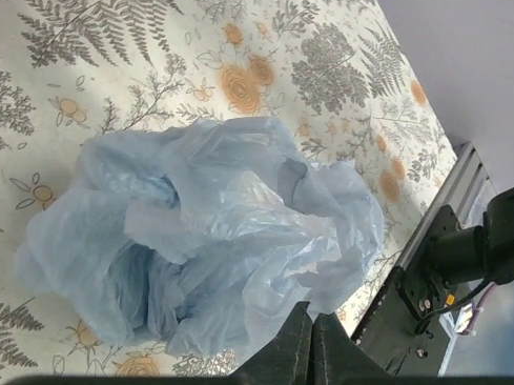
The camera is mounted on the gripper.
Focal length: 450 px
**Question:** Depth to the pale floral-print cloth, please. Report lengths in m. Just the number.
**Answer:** 0.257

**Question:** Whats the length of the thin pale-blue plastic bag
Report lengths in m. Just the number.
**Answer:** 0.153

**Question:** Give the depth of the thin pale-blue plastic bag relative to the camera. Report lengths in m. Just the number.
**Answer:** 0.172

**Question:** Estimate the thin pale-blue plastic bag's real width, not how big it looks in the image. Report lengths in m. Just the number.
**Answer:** 0.105

